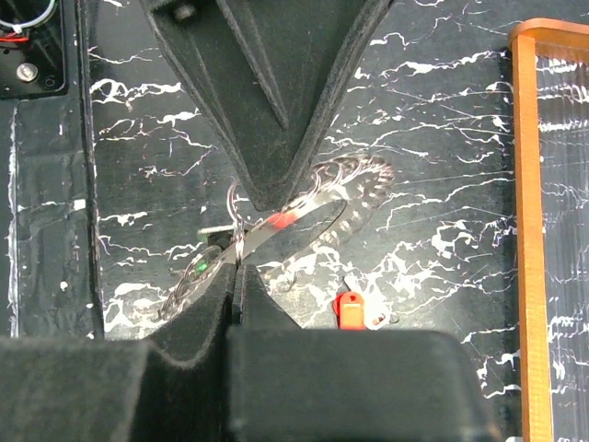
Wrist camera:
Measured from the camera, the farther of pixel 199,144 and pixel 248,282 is pixel 199,144.
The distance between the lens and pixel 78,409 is 2.9 centimeters.
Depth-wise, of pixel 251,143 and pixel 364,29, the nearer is pixel 364,29.
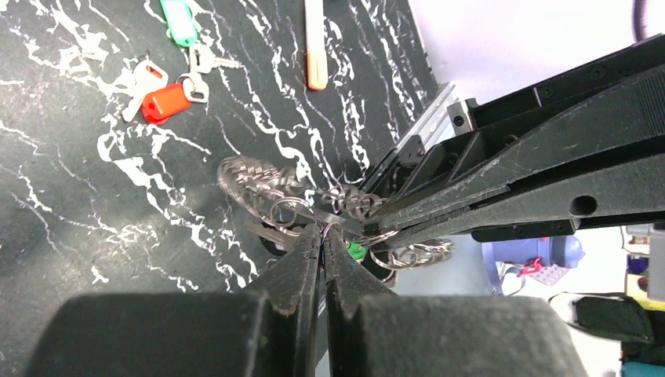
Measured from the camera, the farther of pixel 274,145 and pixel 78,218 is pixel 274,145.
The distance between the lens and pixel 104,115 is 25.7 centimeters.
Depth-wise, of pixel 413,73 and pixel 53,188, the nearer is pixel 53,188.
